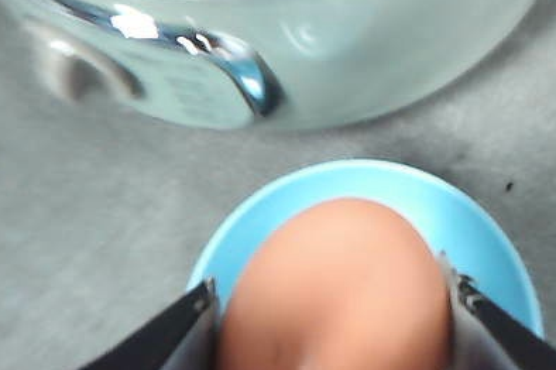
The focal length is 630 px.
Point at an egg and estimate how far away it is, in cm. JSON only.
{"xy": [332, 350], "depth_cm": 10.0}
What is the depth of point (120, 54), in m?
0.186
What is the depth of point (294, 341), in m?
0.102
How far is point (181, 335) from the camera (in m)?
0.101
